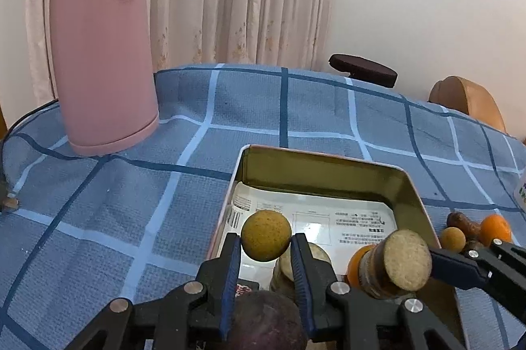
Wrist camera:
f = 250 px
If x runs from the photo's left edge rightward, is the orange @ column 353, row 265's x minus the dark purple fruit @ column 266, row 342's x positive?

yes

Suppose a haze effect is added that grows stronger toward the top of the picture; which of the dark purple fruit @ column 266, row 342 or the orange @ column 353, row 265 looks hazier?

the orange

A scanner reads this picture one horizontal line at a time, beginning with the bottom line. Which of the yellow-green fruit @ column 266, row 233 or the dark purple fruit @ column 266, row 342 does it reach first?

the dark purple fruit

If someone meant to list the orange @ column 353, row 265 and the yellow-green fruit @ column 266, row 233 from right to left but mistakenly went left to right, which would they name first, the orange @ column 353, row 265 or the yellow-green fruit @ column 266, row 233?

the yellow-green fruit

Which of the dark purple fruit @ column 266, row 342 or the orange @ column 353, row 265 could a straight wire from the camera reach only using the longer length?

the orange

